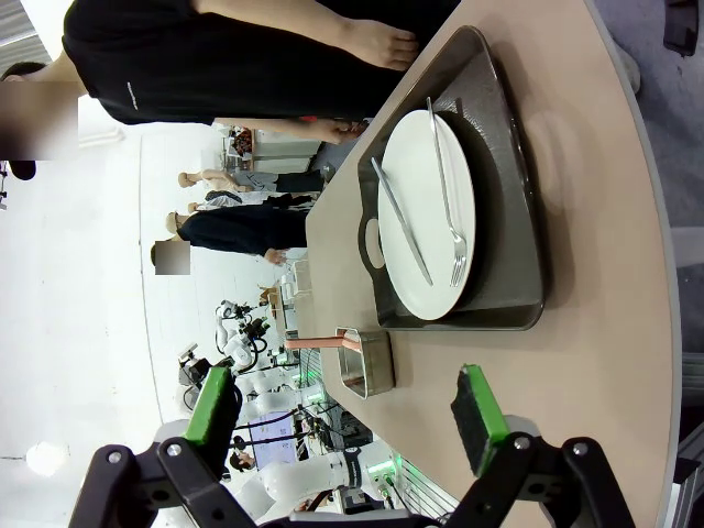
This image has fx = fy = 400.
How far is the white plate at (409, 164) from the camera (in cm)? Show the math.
Actual span ~ 25.4 cm
Edges: (426, 111), (426, 319)
Span in pixels = 319 - 111 = 208 px
Distance from the camera = focal length * actual span / span in pixels = 400 * 25.4 / 208 = 48.8 cm
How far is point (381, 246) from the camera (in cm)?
65.6
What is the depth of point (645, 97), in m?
0.842
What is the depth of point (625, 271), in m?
0.235
